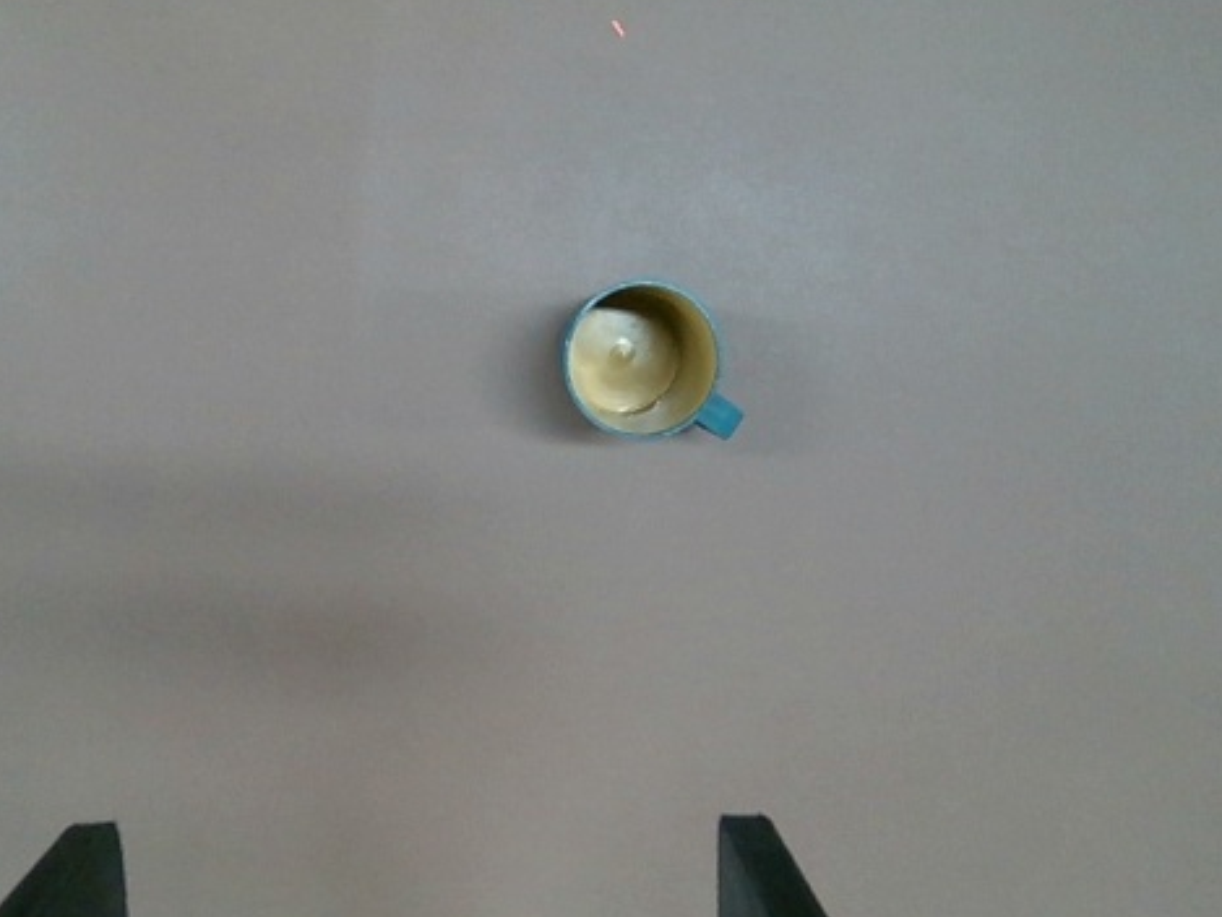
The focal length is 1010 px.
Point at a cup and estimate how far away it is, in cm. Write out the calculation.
Location: (642, 347)
Edge pixels: (652, 282), (652, 436)
Apparent span = 436 − 282 = 154 px
Physical span ≈ 9.0 cm
Distance from the camera = focal length × physical span / apparent span = 1010 × 9.0 / 154 = 59.0 cm
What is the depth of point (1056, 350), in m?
0.607
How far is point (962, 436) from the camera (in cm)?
61.5
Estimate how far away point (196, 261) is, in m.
0.611
